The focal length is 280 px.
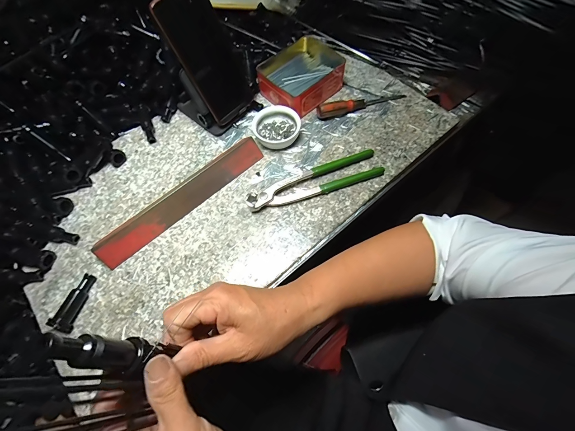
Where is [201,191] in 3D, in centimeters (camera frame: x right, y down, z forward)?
(-12.2, -3.5, 40.0)

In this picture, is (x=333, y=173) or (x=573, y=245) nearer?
(x=573, y=245)

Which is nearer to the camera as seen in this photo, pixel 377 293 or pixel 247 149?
pixel 377 293

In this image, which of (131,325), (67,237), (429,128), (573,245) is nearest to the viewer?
(573,245)

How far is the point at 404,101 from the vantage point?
0.47 m

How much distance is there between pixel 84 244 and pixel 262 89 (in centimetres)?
36.1

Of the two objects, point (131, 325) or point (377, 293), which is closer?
point (377, 293)

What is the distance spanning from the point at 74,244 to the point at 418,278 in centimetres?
44.1

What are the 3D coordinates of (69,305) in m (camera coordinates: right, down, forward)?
(-0.260, 0.107, 0.334)

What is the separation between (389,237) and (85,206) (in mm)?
425

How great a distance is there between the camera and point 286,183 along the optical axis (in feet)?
1.30

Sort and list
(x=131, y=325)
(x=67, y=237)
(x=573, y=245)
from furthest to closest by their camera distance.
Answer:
(x=67, y=237)
(x=131, y=325)
(x=573, y=245)

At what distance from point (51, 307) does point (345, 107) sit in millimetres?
494

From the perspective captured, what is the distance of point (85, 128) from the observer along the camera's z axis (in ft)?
1.48

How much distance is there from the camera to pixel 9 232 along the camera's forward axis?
14.73 inches

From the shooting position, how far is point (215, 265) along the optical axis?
14.31 inches

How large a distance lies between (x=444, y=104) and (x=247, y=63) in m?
0.36

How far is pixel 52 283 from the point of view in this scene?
1.195 ft

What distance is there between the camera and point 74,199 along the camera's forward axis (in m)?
0.42

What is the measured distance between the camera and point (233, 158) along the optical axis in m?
0.42

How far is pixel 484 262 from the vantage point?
257 mm

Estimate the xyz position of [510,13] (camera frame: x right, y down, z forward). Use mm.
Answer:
(370, -336, 465)

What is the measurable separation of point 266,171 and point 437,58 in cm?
36.9
